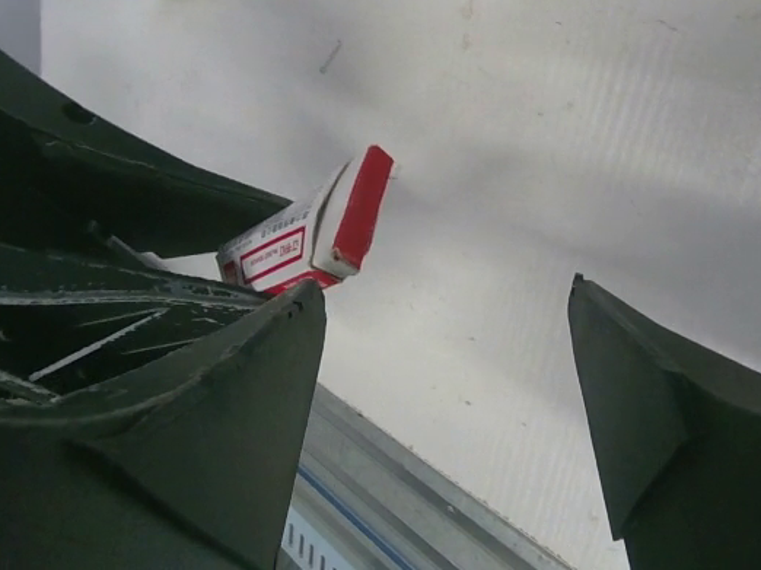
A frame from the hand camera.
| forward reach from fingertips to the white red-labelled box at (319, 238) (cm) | 1.2 |
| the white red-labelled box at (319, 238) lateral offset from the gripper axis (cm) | left by 3.4 |
